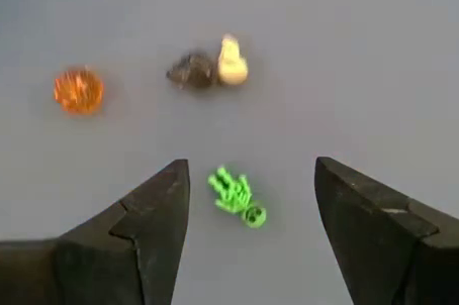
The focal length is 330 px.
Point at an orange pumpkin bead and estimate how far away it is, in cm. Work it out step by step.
Position in the image: (78, 89)
Opposite edges: (54, 90), (103, 90)
Apparent size = 103 - 54 = 49 px
Actual size: about 2.5 cm
Distance from the camera = focal length * actual size / apparent size = 330 * 2.5 / 49 = 16.8 cm
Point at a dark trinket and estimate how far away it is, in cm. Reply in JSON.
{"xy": [189, 71], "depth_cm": 16.3}
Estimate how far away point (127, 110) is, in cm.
17.1
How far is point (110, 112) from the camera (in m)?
0.17
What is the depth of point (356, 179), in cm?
8.6
